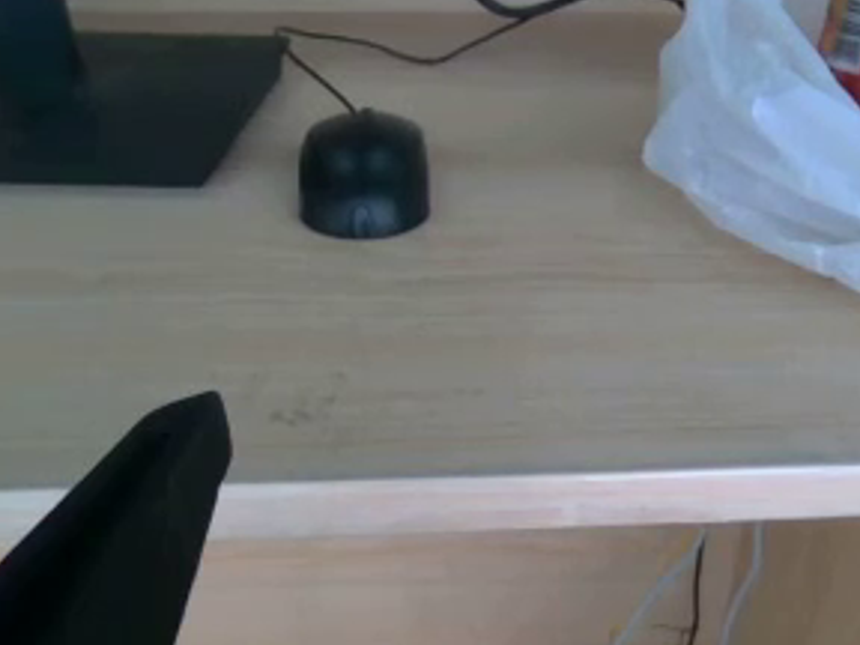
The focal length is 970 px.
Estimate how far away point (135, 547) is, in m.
0.101
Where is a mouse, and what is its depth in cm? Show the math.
Location: (362, 159)
Edge pixels: (300, 173), (428, 173)
Apparent size = 428 - 300 = 128 px
Real size ≈ 4.8 cm
Distance from the camera = focal length * real size / apparent size = 970 * 4.8 / 128 = 36.4 cm
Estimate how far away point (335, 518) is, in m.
0.241
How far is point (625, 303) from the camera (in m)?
0.327
